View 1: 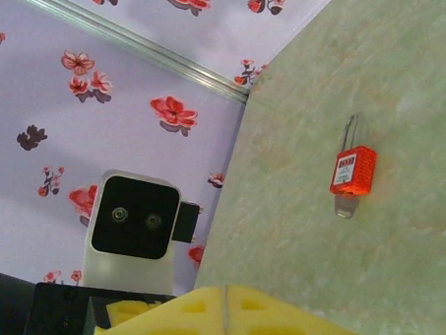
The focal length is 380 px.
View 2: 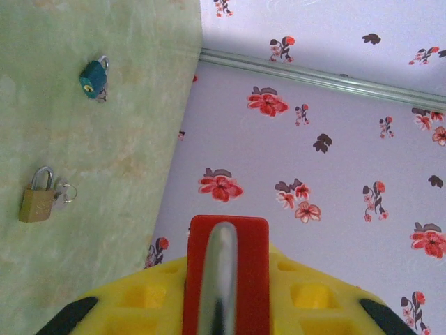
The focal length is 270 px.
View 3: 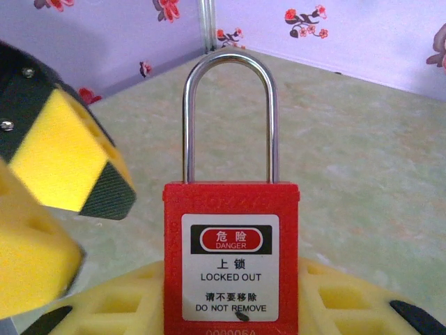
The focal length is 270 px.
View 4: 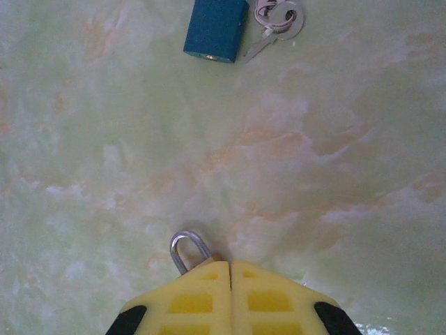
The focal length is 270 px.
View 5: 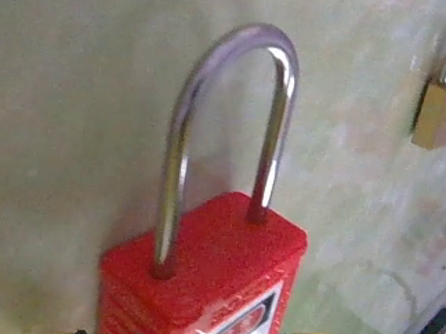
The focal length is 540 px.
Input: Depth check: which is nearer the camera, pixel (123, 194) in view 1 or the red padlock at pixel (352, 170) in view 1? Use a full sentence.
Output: Weighing pixel (123, 194) in view 1 against the red padlock at pixel (352, 170) in view 1 for camera distance, the nearer is pixel (123, 194) in view 1.
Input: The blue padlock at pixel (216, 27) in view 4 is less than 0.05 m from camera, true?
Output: Nope.
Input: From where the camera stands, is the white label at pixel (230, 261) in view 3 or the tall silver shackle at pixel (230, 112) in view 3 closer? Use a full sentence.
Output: The white label at pixel (230, 261) in view 3 and the tall silver shackle at pixel (230, 112) in view 3 differ in depth, and the closer of them is the white label.
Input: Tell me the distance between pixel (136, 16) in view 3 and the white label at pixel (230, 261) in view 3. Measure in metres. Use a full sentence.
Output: From pixel (136, 16) in view 3 to the white label at pixel (230, 261) in view 3 it is 0.733 m.
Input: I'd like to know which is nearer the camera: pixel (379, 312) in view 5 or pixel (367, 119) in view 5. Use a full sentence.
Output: Of pixel (379, 312) in view 5 and pixel (367, 119) in view 5, nearest the camera position is pixel (367, 119) in view 5.
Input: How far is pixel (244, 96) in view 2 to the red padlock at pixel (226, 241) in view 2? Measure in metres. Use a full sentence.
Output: The real-world distance between pixel (244, 96) in view 2 and the red padlock at pixel (226, 241) in view 2 is approximately 0.765 m.
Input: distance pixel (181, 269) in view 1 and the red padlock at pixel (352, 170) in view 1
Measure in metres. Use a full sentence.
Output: Measured in 3D, the distance from pixel (181, 269) in view 1 to the red padlock at pixel (352, 170) in view 1 is 0.537 m.
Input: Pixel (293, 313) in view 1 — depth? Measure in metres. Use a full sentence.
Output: The camera depth at pixel (293, 313) in view 1 is 0.075 m.
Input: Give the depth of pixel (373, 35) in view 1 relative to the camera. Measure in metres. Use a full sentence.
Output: Pixel (373, 35) in view 1 appears at a camera distance of 0.482 m.
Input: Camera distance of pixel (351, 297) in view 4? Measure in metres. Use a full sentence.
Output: The estimated depth of pixel (351, 297) in view 4 from the camera is 0.107 m.
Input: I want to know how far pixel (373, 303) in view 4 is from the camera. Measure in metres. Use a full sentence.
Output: The camera sees pixel (373, 303) in view 4 at a depth of 0.104 m.
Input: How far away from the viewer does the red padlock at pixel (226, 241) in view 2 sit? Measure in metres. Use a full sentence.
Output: The red padlock at pixel (226, 241) in view 2 sits 0.056 m from the camera.
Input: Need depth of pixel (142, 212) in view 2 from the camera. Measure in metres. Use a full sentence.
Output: The estimated depth of pixel (142, 212) in view 2 from the camera is 0.523 m.
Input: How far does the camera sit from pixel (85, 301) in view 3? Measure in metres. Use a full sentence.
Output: Pixel (85, 301) in view 3 has a depth from the camera of 0.064 m.
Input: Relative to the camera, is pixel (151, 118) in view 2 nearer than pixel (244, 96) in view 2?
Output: Yep.
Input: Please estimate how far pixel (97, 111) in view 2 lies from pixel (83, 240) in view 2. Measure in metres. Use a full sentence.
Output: From pixel (97, 111) in view 2 to pixel (83, 240) in view 2 it is 0.146 m.
